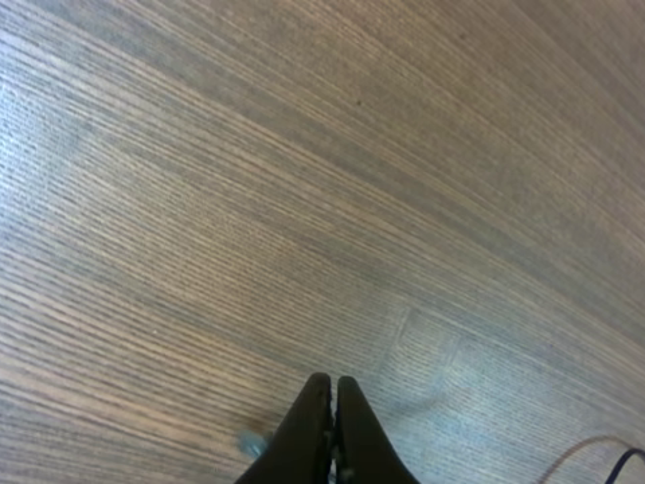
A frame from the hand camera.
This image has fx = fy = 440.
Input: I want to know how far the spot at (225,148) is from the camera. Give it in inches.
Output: approximately 7.4 inches
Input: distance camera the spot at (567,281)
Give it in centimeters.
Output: approximately 26.4 centimeters
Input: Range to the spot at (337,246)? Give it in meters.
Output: approximately 0.207 meters
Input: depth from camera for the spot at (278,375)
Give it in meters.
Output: approximately 0.196 meters
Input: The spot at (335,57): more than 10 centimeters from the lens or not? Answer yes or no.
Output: yes
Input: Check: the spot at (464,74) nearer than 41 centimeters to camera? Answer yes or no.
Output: yes
